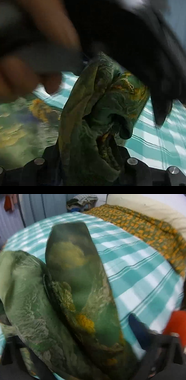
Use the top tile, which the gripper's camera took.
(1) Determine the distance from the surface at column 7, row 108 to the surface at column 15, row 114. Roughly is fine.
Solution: 4 centimetres
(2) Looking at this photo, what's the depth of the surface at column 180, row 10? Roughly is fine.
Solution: 186 centimetres
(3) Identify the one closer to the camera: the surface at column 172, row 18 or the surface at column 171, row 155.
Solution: the surface at column 171, row 155
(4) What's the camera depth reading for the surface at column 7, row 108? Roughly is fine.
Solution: 36 centimetres
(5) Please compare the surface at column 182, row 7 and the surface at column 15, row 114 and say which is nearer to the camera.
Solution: the surface at column 15, row 114
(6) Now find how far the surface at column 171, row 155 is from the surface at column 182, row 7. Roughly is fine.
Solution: 264 centimetres
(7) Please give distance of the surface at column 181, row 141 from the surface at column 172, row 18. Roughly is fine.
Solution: 229 centimetres
